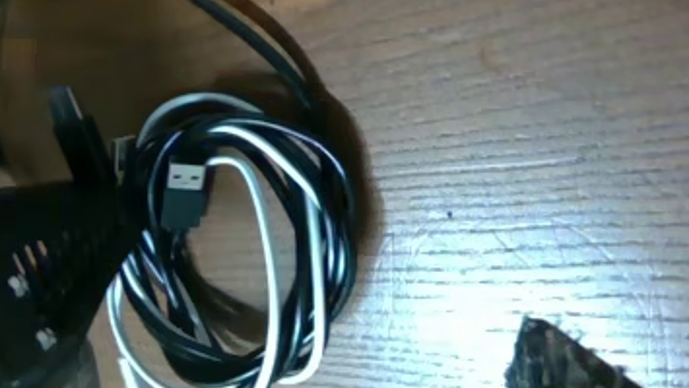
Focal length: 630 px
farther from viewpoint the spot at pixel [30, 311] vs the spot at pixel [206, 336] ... spot at pixel [206, 336]
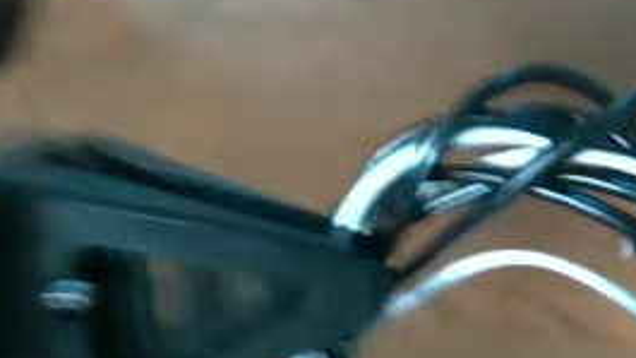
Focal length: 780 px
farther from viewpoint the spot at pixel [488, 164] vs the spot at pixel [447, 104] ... spot at pixel [447, 104]
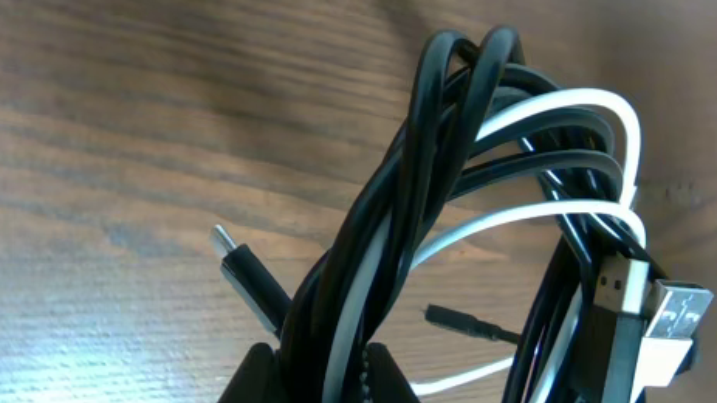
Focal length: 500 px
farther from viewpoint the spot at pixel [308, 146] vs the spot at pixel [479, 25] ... spot at pixel [479, 25]
